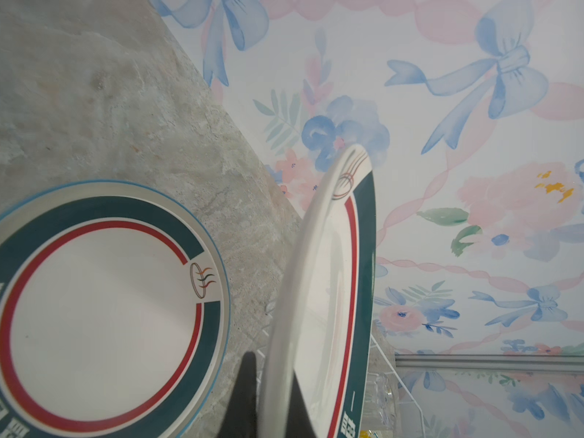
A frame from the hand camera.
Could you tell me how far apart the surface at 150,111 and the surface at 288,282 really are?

Approximately 30.4 cm.

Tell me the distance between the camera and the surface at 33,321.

Approximately 13.9 cm.

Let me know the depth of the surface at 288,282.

Approximately 7.8 cm.

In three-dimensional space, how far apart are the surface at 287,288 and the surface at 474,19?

Approximately 42.3 cm.

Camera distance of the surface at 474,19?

Approximately 33.6 cm.

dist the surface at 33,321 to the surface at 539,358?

Approximately 109.6 cm.

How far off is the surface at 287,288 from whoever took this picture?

Approximately 7.7 cm.

